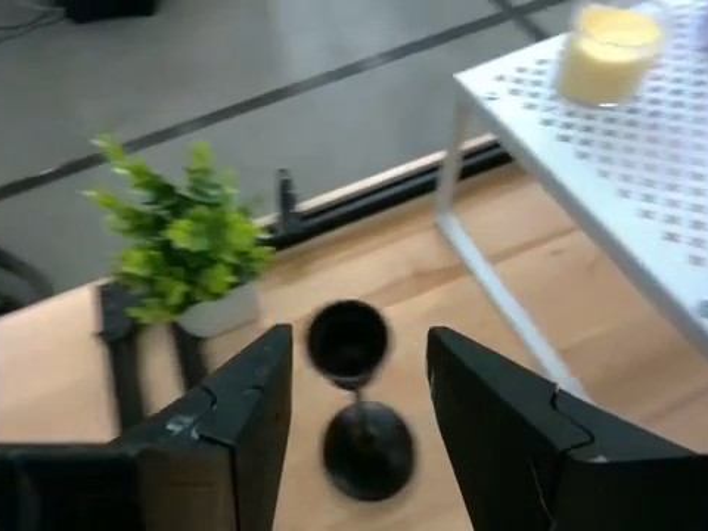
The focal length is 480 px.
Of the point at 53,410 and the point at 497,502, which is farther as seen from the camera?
the point at 53,410

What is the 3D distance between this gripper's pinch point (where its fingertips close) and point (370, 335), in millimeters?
78

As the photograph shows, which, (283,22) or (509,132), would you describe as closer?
(509,132)

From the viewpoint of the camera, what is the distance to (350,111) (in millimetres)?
1863

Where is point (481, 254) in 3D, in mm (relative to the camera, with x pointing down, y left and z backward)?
(-10, -114, -442)

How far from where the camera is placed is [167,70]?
2047mm

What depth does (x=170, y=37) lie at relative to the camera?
2183 millimetres

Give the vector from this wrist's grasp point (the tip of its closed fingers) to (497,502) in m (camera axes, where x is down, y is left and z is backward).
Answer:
(0.015, -0.020, 0.038)

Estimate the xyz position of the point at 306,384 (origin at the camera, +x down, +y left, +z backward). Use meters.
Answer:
(0.098, 0.040, -0.390)

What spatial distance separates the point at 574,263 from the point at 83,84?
227.4cm

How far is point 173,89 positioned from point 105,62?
17.43 inches

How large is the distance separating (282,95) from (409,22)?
26.68 inches

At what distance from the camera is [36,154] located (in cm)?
180.9

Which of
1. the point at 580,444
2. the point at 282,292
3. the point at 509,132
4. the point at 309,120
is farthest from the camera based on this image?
the point at 309,120

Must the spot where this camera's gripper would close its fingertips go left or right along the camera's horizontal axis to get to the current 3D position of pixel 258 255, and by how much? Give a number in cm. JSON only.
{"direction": "left", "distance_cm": 6.6}

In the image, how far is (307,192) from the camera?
165.1 cm

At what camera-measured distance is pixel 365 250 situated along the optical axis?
45.1cm

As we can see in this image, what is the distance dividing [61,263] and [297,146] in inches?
36.16

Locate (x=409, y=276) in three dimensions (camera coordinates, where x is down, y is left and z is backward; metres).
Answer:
(0.010, -0.049, -0.435)

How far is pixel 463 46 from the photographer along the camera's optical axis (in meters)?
2.021

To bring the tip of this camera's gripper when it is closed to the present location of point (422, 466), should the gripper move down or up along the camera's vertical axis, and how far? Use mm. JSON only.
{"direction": "down", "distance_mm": 127}

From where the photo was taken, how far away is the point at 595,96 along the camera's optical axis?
0.302 metres

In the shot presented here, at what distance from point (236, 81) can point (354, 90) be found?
502 millimetres

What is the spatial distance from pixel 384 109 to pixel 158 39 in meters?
1.184

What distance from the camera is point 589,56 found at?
0.285 m

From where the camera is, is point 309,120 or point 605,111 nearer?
point 605,111

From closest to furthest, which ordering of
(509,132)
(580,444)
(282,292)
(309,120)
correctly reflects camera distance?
(580,444) → (509,132) → (282,292) → (309,120)
